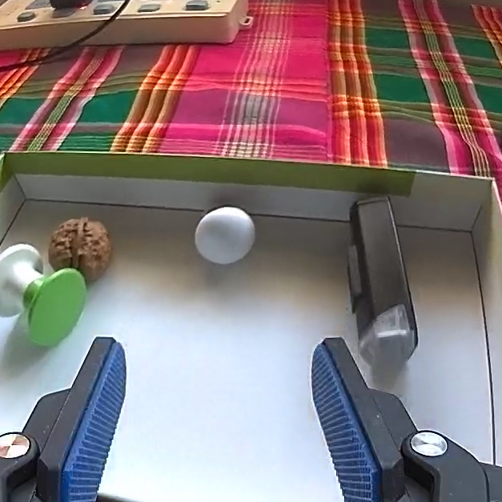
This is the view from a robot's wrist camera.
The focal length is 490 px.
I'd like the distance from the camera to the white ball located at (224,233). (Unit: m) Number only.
0.204
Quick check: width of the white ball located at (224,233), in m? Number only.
0.025
